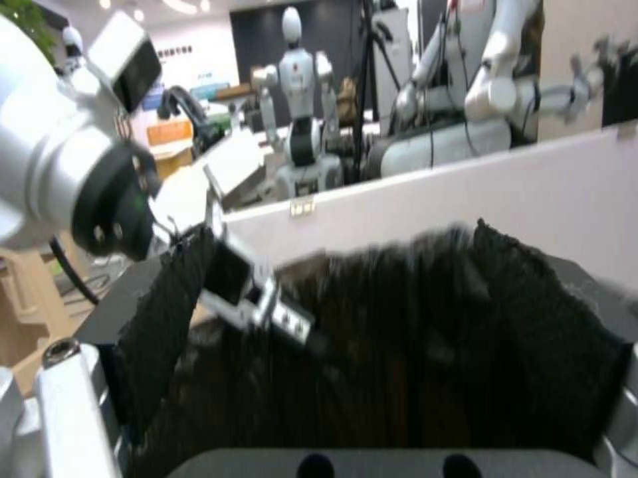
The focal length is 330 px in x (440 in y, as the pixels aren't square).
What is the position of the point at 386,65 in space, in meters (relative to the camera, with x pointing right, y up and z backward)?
(0.427, 0.834, -2.052)

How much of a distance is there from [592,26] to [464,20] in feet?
2.992

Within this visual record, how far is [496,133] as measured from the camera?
3.854 feet

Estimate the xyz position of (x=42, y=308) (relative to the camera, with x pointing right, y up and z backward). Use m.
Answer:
(-0.764, -0.142, -0.888)

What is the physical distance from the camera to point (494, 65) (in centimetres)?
98.2

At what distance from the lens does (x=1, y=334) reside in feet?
2.844

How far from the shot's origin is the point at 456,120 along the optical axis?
4.032ft

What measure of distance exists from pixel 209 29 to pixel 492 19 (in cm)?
484.9

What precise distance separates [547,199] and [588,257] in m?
0.160

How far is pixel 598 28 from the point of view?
1536mm

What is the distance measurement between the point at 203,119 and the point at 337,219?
2.190 m

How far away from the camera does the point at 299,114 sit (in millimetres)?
2471

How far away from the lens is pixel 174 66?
494.7 cm

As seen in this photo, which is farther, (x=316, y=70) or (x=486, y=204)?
(x=316, y=70)

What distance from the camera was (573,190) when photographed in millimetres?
681

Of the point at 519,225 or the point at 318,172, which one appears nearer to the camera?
the point at 519,225

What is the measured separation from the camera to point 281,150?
260.1 cm

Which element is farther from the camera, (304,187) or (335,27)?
(335,27)

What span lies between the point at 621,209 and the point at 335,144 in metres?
2.138

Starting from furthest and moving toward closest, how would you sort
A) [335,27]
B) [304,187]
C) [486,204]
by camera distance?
[335,27] > [304,187] > [486,204]

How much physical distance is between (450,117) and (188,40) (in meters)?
4.791

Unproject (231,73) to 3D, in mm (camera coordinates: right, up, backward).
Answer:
(-1364, 1950, -5026)

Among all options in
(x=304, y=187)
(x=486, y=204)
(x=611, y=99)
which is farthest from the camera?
(x=304, y=187)
